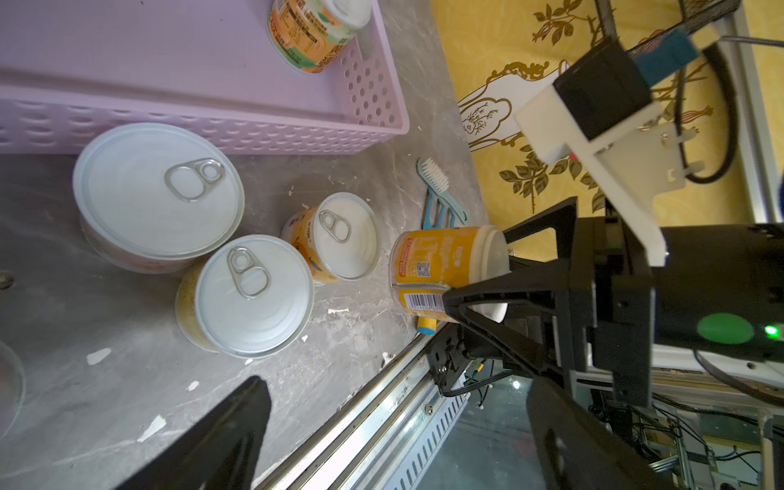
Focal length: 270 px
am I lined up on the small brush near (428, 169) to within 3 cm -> No
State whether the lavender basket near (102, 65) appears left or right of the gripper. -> Left
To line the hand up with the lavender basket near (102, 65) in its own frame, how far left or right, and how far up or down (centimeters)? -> Left by 20.3 cm, then up by 10.2 cm
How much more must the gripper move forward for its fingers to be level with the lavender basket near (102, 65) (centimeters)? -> 15.8 cm
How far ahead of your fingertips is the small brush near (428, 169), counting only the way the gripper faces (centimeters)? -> 38.7 cm
